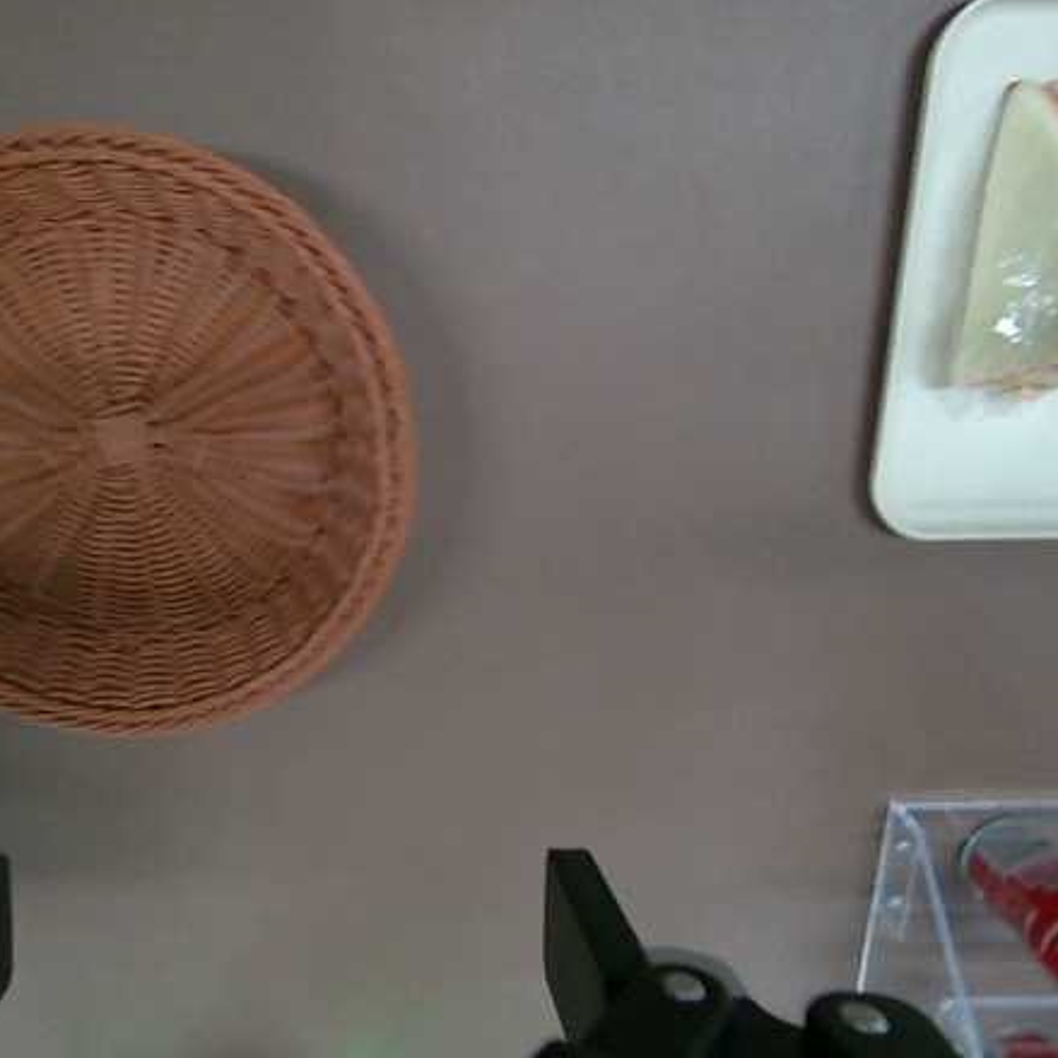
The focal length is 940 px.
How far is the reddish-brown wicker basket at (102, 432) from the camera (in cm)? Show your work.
Physical size ≈ 28.7 cm
Edge pixels: (100, 128), (100, 731)
Size in the image = 731 − 128 = 603 px
Depth = focal length × physical size / size in the image = 940 × 28.7 / 603 = 44.7 cm
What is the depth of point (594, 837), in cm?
56.4
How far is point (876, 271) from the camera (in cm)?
46.7
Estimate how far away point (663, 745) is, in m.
0.546
